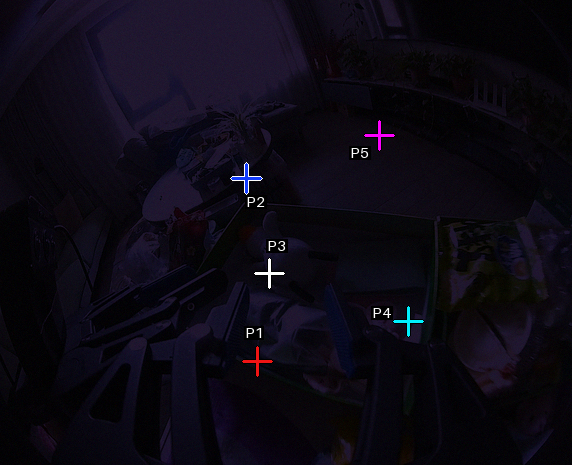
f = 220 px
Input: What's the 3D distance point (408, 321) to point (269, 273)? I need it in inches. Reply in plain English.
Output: Roughly 6.8 inches.
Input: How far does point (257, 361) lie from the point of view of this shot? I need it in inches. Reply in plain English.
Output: Close to 8.2 inches.
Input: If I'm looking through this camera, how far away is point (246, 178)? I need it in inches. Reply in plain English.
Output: The depth is 32.3 inches.
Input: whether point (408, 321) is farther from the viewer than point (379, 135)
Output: no
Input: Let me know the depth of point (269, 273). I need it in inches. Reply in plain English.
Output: Its depth is about 10.7 inches.
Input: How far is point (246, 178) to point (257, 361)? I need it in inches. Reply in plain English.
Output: Around 28.2 inches, point to point.
